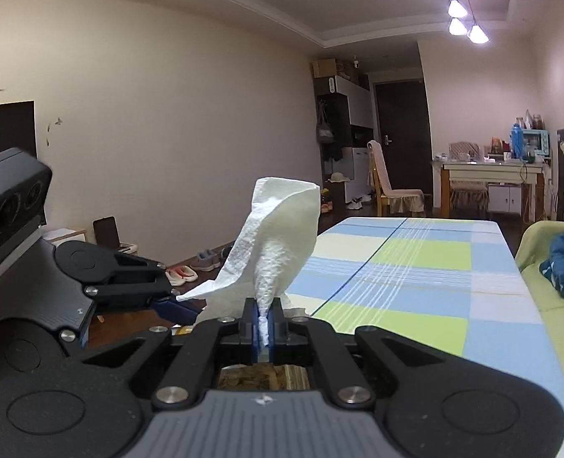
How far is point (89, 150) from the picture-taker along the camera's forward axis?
1.903 metres

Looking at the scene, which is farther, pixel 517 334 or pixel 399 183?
pixel 399 183

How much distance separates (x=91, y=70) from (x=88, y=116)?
382 mm

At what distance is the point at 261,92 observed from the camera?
136.60 inches

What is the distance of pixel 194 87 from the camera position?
267.6 cm

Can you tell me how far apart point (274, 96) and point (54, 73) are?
2.650 m

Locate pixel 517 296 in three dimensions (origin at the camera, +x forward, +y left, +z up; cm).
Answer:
(31.2, -30.5, -8.5)

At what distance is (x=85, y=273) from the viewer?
0.176 m

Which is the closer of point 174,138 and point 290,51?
point 174,138

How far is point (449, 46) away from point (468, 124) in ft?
3.766

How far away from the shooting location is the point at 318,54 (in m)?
4.377

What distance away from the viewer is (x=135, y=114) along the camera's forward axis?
219.2 cm

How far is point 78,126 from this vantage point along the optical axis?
180.3 cm

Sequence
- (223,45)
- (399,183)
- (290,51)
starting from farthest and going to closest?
(399,183)
(290,51)
(223,45)

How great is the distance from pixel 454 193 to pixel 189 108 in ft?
9.621

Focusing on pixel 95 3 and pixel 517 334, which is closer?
pixel 517 334

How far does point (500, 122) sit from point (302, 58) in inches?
117.46

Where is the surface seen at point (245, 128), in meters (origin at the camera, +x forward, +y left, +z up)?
(3.281, 0.389, 1.094)

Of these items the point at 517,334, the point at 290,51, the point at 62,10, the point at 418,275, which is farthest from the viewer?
the point at 290,51

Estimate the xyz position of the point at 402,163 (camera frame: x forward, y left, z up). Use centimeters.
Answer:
(534.3, -219.3, 117.8)

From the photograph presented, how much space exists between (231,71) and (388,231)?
3020 millimetres

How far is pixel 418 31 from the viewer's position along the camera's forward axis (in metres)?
3.377

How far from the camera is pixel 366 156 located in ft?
15.756
